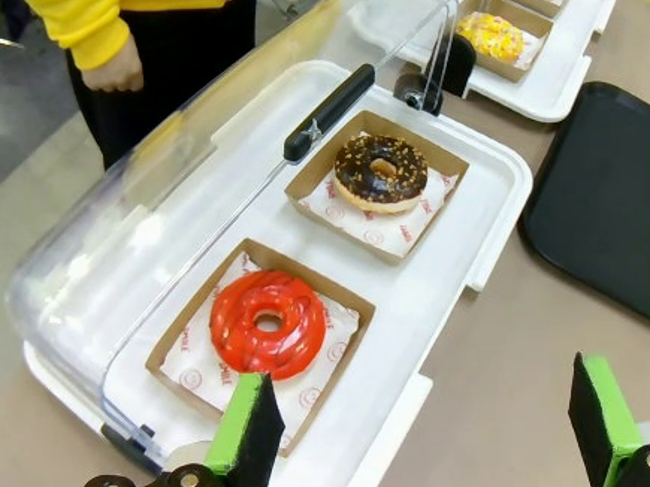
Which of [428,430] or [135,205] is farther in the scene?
[428,430]

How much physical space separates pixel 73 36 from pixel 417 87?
0.437 metres

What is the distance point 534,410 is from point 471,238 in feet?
0.582

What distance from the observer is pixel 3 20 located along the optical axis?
199.1 centimetres

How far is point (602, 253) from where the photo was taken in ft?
1.704

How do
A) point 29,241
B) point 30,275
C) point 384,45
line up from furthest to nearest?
point 29,241
point 384,45
point 30,275

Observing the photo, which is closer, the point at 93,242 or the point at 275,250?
the point at 93,242

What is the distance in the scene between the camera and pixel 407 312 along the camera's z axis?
46.6cm

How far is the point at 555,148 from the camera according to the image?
0.589m

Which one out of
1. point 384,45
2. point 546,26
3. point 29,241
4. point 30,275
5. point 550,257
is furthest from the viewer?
point 29,241

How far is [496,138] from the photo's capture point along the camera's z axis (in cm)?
59.7

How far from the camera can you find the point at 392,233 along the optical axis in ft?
1.668

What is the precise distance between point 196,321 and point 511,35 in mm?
549

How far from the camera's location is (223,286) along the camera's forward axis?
0.451 m

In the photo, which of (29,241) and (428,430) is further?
(29,241)

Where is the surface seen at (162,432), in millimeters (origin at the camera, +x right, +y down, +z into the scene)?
(-126, 144, 386)

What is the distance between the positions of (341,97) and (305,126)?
0.120ft

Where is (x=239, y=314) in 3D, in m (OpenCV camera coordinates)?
(-0.066, 0.055, 0.416)

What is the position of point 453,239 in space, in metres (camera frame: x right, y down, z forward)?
(0.123, -0.003, 0.512)

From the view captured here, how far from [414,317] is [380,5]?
273 mm

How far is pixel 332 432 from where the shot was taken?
404 mm

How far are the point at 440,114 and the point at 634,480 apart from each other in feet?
1.762

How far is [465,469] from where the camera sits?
39.7 cm
